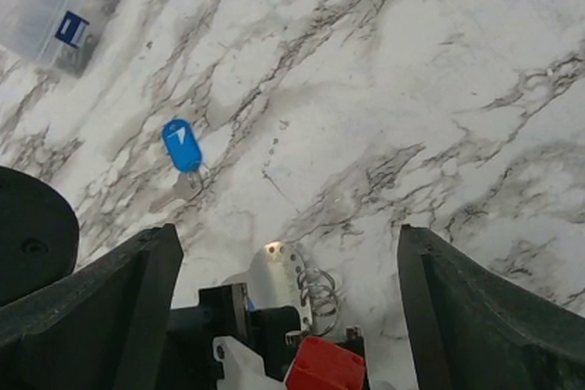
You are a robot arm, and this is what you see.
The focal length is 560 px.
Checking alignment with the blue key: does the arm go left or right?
left
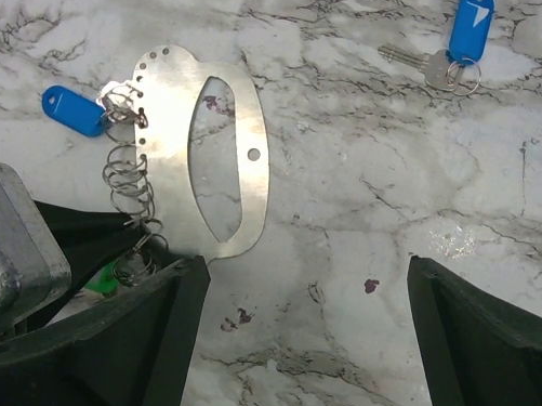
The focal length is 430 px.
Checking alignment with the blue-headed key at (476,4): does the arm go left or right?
right
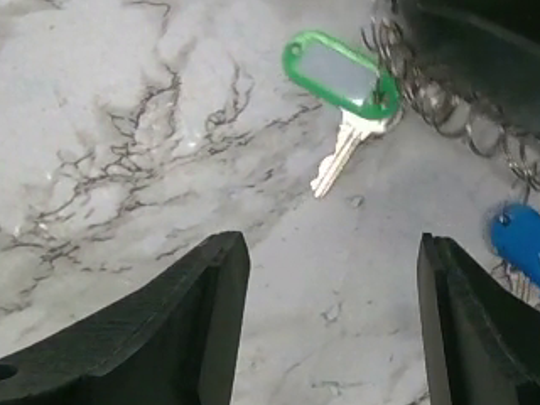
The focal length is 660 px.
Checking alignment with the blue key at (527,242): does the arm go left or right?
right
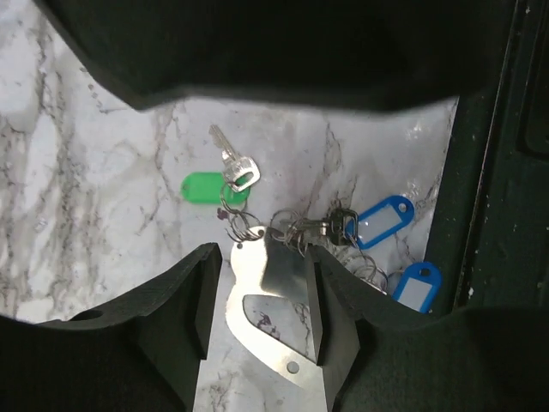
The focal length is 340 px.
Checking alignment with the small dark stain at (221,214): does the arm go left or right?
left
